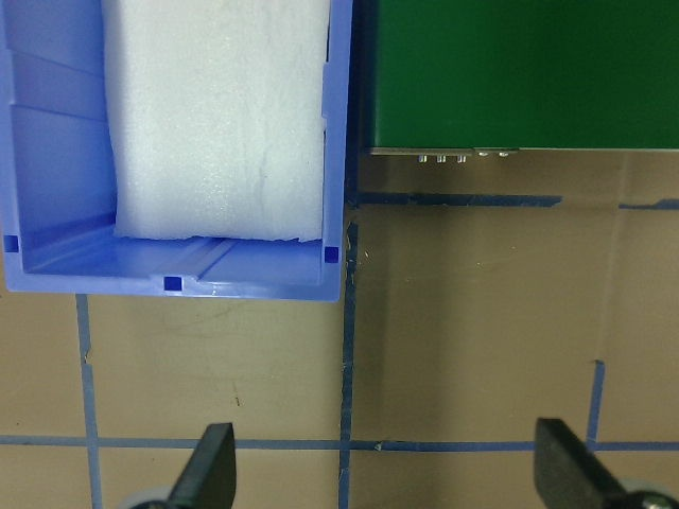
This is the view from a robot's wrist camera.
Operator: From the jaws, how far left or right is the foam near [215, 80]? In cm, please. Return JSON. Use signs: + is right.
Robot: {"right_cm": -11.1}
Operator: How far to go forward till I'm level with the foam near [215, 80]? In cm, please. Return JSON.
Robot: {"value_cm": 23.6}
